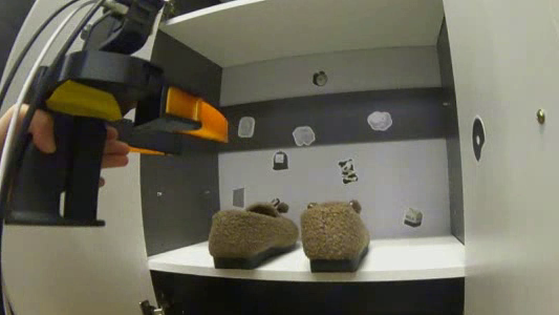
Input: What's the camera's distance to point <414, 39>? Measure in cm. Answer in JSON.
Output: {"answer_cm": 58.1}
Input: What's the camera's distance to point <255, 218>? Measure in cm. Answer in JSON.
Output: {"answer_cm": 43.4}
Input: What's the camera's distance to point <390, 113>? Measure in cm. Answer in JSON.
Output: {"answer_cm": 62.4}
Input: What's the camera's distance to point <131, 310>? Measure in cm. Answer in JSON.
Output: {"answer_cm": 42.0}
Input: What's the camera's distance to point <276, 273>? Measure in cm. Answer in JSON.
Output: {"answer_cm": 39.3}
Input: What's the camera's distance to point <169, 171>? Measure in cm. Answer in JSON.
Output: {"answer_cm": 58.6}
